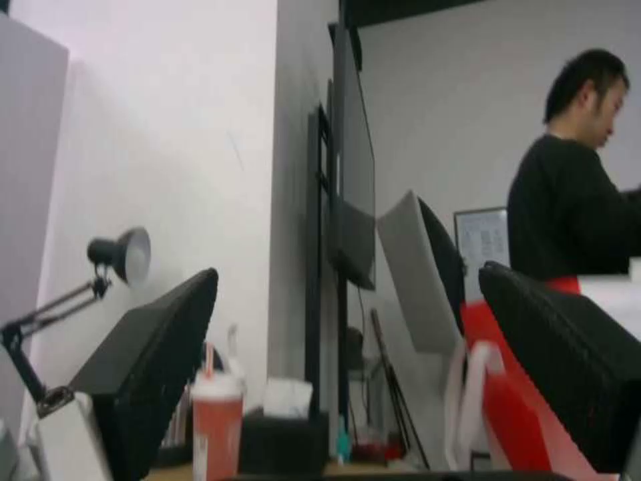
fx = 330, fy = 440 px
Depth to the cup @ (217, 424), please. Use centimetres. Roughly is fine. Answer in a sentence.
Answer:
In camera coordinates, the cup @ (217, 424) has a depth of 49 centimetres.
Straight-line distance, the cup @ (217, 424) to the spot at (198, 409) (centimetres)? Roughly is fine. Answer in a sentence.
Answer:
As the crow flies, the cup @ (217, 424) to the spot at (198, 409) is 3 centimetres.
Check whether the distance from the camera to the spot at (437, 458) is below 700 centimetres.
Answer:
yes
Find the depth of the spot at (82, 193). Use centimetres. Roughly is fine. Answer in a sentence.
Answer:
From the lens, the spot at (82, 193) is about 113 centimetres away.
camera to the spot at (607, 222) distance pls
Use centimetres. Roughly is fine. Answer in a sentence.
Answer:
In camera coordinates, the spot at (607, 222) has a depth of 95 centimetres.
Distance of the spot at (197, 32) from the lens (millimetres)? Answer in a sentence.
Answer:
The spot at (197, 32) lies at roughly 1114 millimetres from the camera.
